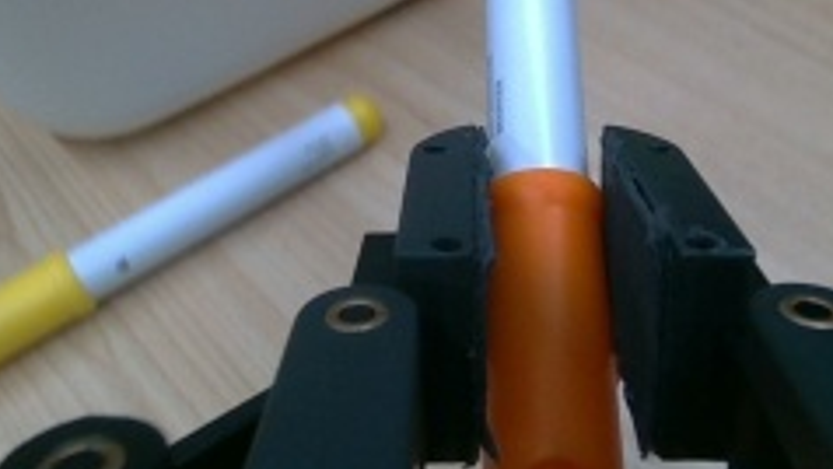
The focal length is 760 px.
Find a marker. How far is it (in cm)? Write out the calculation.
Location: (61, 288)
Edge pixels: (112, 228), (139, 277)
Span in pixels = √((139 - 112)² + (277 - 228)²) = 56 px
Actual span ≈ 1.4 cm
Depth = focal length × actual span / span in pixels = 760 × 1.4 / 56 = 19.0 cm
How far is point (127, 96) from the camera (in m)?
0.207
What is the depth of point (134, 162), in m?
0.223
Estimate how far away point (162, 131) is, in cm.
23.0
